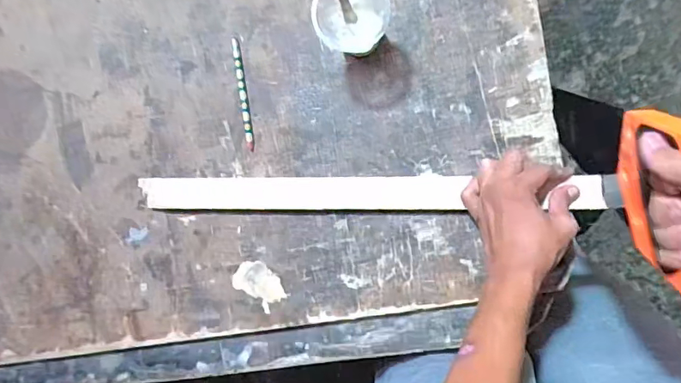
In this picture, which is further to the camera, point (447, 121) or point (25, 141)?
point (25, 141)

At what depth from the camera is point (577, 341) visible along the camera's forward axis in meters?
0.64

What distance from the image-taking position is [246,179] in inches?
22.29

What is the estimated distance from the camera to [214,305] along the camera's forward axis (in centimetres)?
58.7

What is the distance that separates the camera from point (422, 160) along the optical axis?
542mm

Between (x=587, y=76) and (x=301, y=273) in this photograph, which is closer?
(x=301, y=273)

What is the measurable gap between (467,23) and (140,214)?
43.3 centimetres

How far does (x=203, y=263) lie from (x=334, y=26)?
0.31 m

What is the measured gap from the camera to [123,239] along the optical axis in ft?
1.94

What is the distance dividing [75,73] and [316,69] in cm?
28.9

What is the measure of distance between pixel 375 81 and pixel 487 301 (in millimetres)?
261

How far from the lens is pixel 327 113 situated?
55.1 cm

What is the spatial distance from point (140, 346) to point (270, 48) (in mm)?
395

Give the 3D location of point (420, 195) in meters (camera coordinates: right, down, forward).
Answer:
(0.089, 0.004, 0.542)

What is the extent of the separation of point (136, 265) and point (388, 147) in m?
0.33

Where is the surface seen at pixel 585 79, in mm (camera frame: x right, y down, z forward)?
(606, -277, 1212)

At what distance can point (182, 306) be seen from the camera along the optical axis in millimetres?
593

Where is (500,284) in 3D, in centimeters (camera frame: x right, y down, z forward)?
(14.5, 8.4, 44.3)

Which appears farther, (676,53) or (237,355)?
(676,53)

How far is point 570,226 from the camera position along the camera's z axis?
46.2 cm

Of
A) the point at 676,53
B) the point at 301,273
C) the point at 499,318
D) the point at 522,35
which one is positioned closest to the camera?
the point at 499,318

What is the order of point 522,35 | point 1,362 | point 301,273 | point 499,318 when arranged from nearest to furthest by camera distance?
point 499,318 → point 522,35 → point 301,273 → point 1,362

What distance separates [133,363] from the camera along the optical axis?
61.9cm
